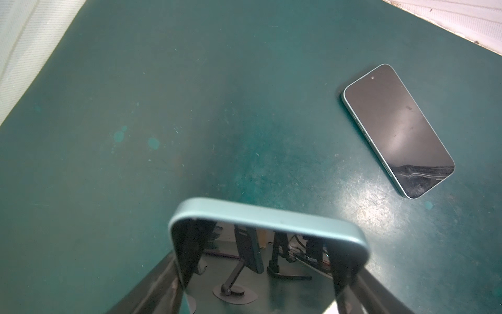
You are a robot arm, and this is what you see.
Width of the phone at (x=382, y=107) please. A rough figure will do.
3 inches.
